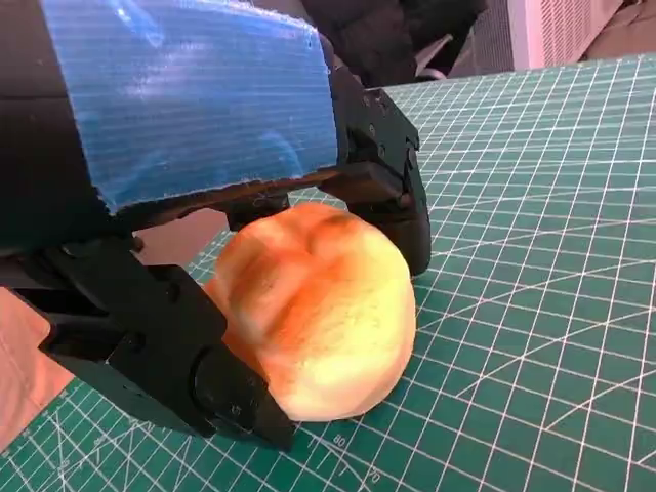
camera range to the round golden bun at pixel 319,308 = 4in.
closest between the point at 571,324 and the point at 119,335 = The point at 119,335.
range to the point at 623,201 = 6in.
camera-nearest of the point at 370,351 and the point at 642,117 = The point at 370,351.
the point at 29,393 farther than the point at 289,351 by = 18in.
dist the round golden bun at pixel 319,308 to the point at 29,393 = 26in.
